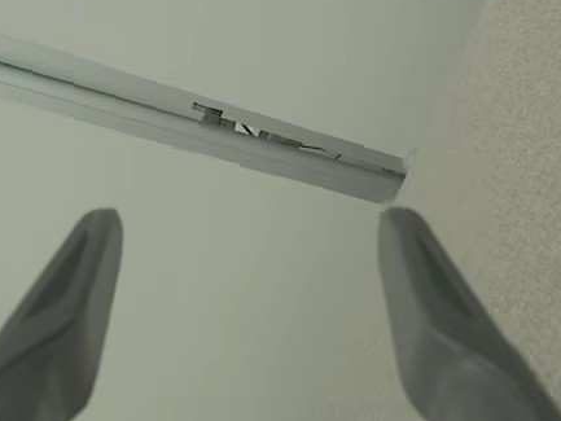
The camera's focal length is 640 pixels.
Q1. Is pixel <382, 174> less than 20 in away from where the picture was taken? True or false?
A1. false

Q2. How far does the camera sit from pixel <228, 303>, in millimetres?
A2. approx. 860 mm

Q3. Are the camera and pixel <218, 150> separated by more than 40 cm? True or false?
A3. true

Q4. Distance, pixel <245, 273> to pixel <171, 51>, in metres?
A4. approx. 0.305 m

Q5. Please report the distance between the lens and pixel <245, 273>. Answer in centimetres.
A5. approx. 84.3 cm

